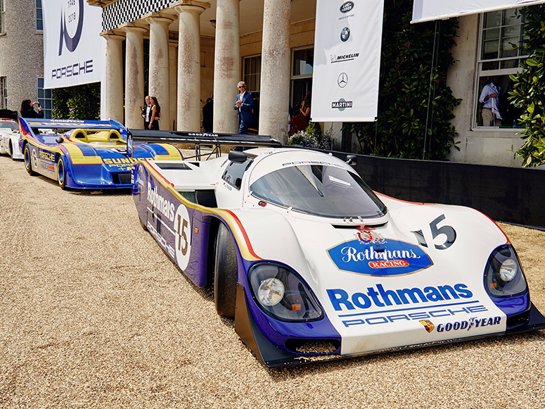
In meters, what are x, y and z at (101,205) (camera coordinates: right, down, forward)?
(-2.56, 0.02, 7.07)

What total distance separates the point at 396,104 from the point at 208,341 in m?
7.15

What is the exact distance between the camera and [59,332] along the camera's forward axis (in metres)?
2.84

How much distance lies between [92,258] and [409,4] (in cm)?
726

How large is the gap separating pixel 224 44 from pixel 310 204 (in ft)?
29.6

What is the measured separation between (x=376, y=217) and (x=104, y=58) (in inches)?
674

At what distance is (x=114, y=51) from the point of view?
1776cm

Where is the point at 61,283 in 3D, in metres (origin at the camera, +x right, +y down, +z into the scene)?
(-1.67, 0.62, 3.73)

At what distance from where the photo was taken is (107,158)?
817 centimetres

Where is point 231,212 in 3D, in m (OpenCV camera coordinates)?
(-0.27, 0.06, 3.14)

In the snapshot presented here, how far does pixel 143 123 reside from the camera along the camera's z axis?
16.3m

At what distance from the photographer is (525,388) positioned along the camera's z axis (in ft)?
7.82

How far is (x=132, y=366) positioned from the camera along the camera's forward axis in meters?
2.48

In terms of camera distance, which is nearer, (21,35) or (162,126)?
(162,126)

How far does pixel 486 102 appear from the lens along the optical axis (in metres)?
8.41

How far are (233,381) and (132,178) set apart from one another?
4239 millimetres

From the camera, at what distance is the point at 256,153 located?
415 cm

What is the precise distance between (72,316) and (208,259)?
97 cm

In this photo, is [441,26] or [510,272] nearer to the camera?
[510,272]

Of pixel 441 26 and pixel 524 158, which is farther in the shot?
pixel 441 26

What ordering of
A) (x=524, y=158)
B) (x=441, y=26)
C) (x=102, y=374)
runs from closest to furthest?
(x=102, y=374), (x=524, y=158), (x=441, y=26)

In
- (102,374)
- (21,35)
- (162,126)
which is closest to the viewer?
(102,374)

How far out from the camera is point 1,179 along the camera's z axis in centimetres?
933
